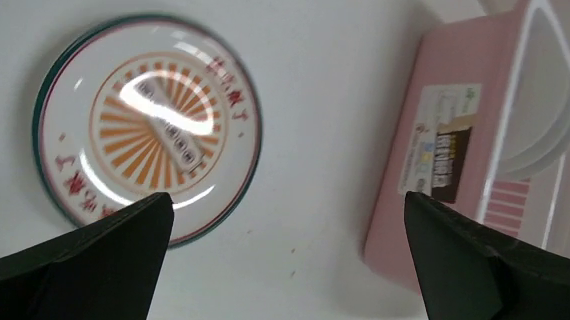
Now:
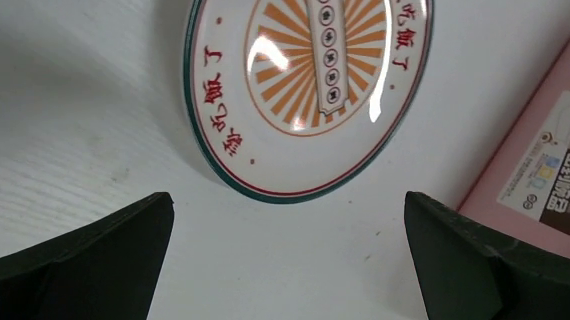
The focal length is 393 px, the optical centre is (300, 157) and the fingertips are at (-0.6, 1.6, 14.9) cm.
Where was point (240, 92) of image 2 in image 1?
[101, 178]
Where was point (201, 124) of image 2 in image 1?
[72, 211]
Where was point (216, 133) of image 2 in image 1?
[89, 213]
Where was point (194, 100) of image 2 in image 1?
[60, 196]
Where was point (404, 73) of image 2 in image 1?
[246, 121]
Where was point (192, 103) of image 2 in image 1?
[58, 199]
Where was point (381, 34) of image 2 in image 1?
[211, 102]
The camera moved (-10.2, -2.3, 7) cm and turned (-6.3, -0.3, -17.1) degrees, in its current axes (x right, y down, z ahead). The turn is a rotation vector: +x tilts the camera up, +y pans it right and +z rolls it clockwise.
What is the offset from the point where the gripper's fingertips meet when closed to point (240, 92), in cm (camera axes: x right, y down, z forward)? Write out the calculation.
Same point in image 1: (101, 178)
Lens distortion: small
Without the rotation = (101, 178) rotated by (6.3, 0.3, 17.1) degrees = (111, 76)
Parallax in x = 111 - 240 = -129 px
Pixels from centre = 111 - 300 = -189 px
Depth = (focal length · move right - pixels from centre · move ahead) / parallax = (393 · (-10.2) - (-189) · 7) / (-129) = (-4008.6 - (-1323)) / (-129) = -2685.6 / (-129) = 20.8 cm
Right of the camera = (x - centre x) · depth / focal length = (240 - 300) · 20.8 / 393 = -3.2 cm
Down from the camera = (y - centre y) · depth / focal length = (92 - 157) · 20.8 / 393 = -3.4 cm
Offset = (right, down, depth) - fingertips = (-3.2, -3.4, 20.8) - (-0.6, 1.6, 14.9) = (-2.6, -5.0, 5.9) cm
Between the fingers? no
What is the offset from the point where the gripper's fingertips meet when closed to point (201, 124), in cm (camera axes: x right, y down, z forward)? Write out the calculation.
Same point in image 1: (72, 211)
Lens distortion: small
Without the rotation = (72, 211) rotated by (6.3, 0.3, 17.1) degrees = (75, 99)
Parallax in x = 75 - 201 = -126 px
Pixels from centre = 75 - 300 = -225 px
Depth = (focal length · move right - pixels from centre · move ahead) / parallax = (393 · (-10.2) - (-225) · 7) / (-126) = (-4008.6 - (-1575)) / (-126) = -2433.6 / (-126) = 19.3 cm
Right of the camera = (x - centre x) · depth / focal length = (201 - 300) · 19.3 / 393 = -4.9 cm
Down from the camera = (y - centre y) · depth / focal length = (124 - 157) · 19.3 / 393 = -1.6 cm
Offset = (right, down, depth) - fingertips = (-4.9, -1.6, 19.3) - (-0.6, 1.6, 14.9) = (-4.3, -3.2, 4.4) cm
Between the fingers? no
